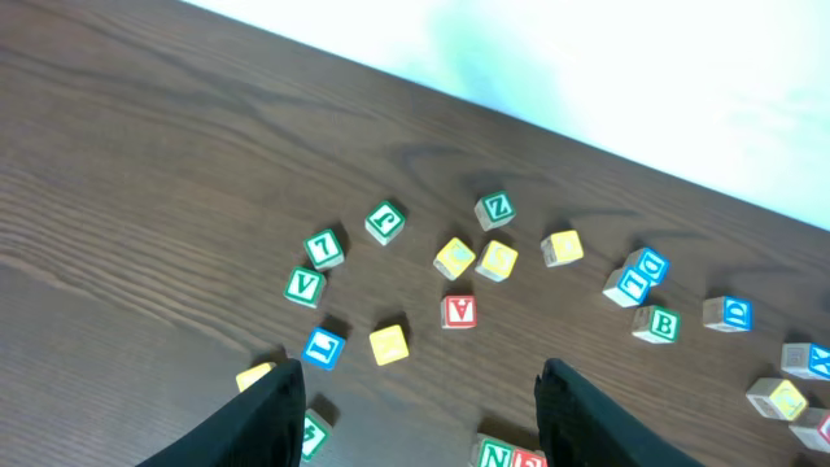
From the viewpoint of someone standing in front of the camera but facing toward the lens, on which side, right or left, does the blue cube located at (324, 348) sit relative to the yellow-edged cube located at (457, 257)?
=> right
Interpolating halfway from the blue cube located at (324, 348) toward the yellow-edged cube located at (457, 257), is the new point to the left or right of where you started?
=> right
